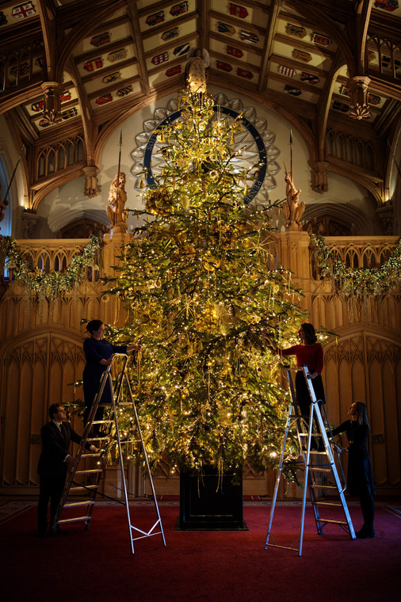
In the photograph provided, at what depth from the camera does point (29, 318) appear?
8242 millimetres

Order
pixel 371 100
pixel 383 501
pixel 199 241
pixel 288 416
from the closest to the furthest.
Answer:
pixel 288 416, pixel 199 241, pixel 383 501, pixel 371 100

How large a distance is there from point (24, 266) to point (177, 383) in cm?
384

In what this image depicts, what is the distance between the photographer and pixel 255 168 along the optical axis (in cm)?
643

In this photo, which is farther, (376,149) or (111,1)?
(376,149)

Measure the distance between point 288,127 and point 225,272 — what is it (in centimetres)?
606

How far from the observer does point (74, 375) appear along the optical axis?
26.7 ft

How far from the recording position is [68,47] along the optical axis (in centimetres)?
785

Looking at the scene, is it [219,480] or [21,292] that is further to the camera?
[21,292]

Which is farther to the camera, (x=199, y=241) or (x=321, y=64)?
(x=321, y=64)

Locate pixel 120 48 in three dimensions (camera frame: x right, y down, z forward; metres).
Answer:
(-1.32, -4.18, 9.36)

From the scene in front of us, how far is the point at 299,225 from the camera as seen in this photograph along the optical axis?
833cm

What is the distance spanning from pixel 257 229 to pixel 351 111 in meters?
3.00

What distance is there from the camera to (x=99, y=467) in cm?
504

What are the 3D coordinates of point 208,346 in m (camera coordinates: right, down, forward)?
(0.08, 0.42, 5.18)

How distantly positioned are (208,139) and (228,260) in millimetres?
1441

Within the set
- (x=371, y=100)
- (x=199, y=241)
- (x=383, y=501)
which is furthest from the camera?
(x=371, y=100)

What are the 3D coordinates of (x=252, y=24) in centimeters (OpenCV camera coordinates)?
(85, -454, 928)

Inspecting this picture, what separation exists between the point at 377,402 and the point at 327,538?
3.55m

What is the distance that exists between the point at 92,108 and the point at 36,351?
4.90m

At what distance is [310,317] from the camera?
26.6 feet

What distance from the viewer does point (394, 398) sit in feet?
26.0

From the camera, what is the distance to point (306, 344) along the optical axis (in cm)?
509
